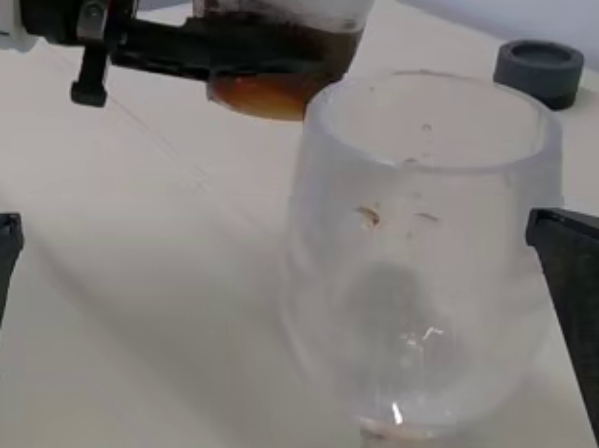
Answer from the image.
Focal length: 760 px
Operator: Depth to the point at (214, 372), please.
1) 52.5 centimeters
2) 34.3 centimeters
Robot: 2)
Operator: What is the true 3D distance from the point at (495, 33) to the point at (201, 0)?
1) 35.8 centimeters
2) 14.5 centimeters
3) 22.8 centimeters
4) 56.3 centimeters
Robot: 4)
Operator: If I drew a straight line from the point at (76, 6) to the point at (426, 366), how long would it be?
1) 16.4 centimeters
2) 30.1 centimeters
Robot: 1)
